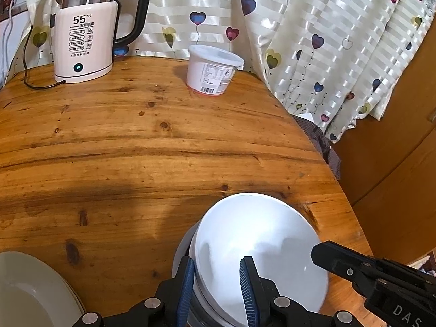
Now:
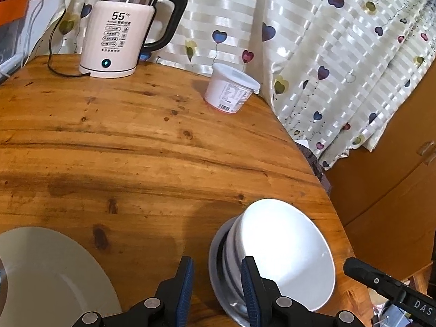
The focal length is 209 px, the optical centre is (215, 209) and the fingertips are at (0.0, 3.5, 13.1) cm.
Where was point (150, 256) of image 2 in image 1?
[121, 267]
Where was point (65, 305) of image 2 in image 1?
[42, 324]
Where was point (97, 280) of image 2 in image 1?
[64, 299]
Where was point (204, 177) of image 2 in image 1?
[181, 170]
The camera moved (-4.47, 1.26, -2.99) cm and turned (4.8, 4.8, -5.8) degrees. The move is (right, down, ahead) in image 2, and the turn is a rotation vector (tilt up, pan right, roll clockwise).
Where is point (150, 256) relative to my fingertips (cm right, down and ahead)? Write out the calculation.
Same point in image 1: (121, 267)
Lens distortion: too large to triangulate
Estimated depth ≈ 19.4 cm
Right of the camera ≈ -6.4 cm
Down from the camera ≈ 4.6 cm
From the fingertips = (right, down, depth) − fingertips = (-6.4, 4.6, 19.4) − (0.0, 3.5, 13.1) = (-6.4, 1.1, 6.3) cm
Between the fingers? no
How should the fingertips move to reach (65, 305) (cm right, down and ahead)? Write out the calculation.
Same point in image 1: (42, 324)
Lens distortion: too large to triangulate
Estimated depth ≈ 11.6 cm
Right of the camera ≈ -11.4 cm
Down from the camera ≈ 7.3 cm
From the fingertips = (right, down, depth) − fingertips = (-11.4, 7.3, 11.6) − (0.0, 3.5, 13.1) = (-11.4, 3.8, -1.5) cm
Between the fingers? no
